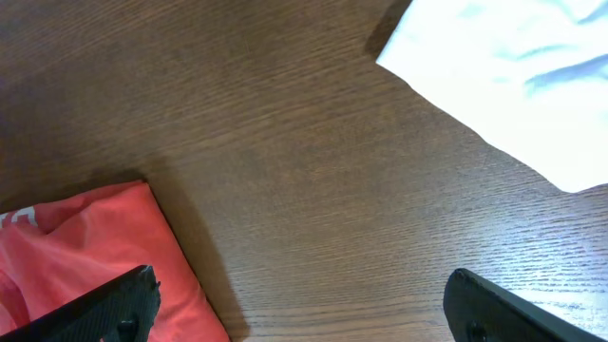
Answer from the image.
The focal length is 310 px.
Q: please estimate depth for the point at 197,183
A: About 0.245 m
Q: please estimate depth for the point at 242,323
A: About 0.273 m
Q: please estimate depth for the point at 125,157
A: About 0.254 m
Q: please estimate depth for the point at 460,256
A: About 0.215 m
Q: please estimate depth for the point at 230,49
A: About 0.212 m
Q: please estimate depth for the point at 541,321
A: About 0.061 m
